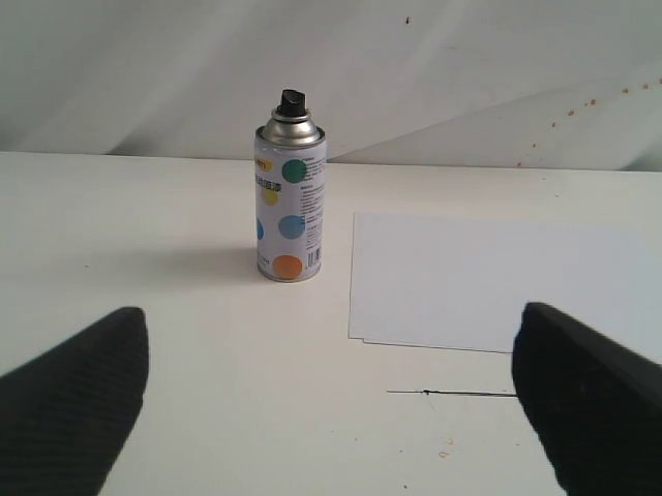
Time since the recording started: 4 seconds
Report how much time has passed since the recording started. 4 seconds
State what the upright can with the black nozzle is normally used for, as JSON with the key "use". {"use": "spraying its contents, such as paint, onto a surface"}
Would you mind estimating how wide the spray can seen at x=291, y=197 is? Around 58 millimeters
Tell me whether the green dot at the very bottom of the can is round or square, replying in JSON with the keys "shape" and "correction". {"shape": "round", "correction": "the dot at the very bottom of the can is orange, not green"}
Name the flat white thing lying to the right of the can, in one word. Paper
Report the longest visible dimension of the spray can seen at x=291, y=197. Around 169 millimeters
